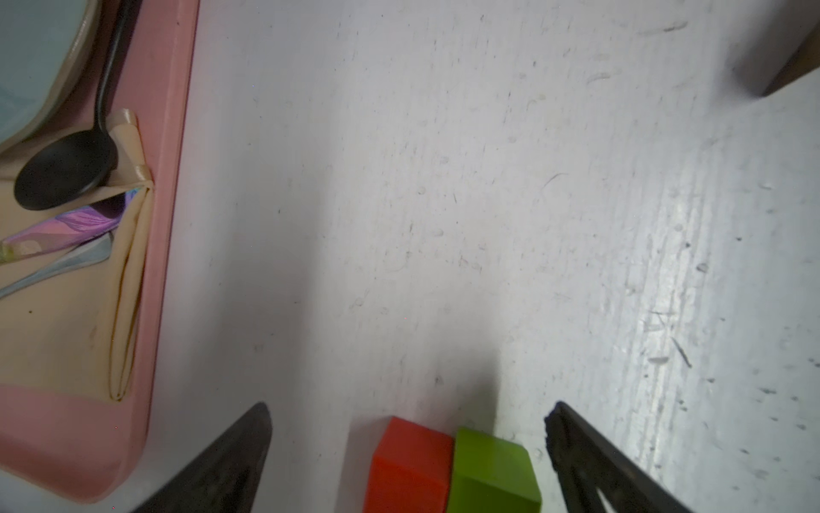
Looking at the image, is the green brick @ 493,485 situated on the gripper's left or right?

right

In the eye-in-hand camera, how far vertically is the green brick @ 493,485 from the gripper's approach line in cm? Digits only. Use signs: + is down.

2.5

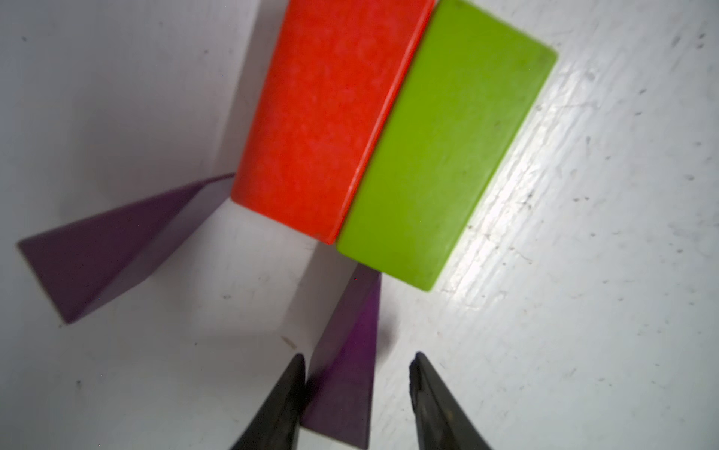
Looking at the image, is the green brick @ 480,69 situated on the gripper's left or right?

right

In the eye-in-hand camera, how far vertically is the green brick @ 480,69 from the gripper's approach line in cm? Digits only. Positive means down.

-9.1

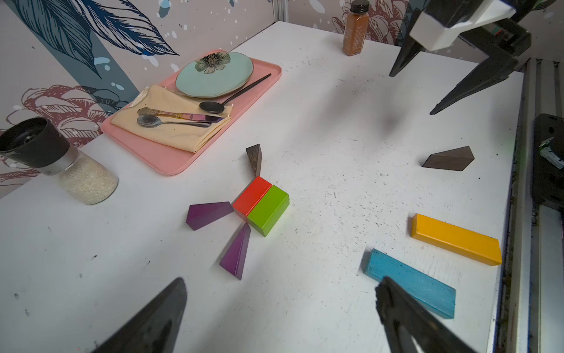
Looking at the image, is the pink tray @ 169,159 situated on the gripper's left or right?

left

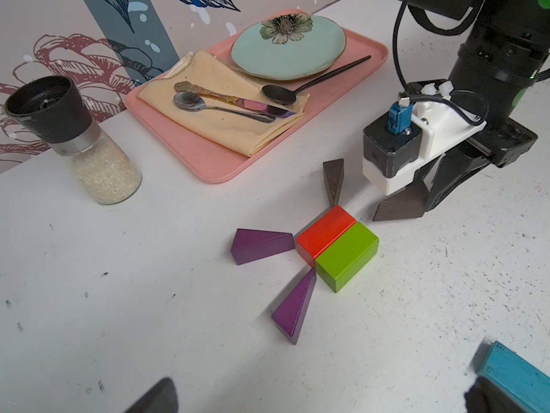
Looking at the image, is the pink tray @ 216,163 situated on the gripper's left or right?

left

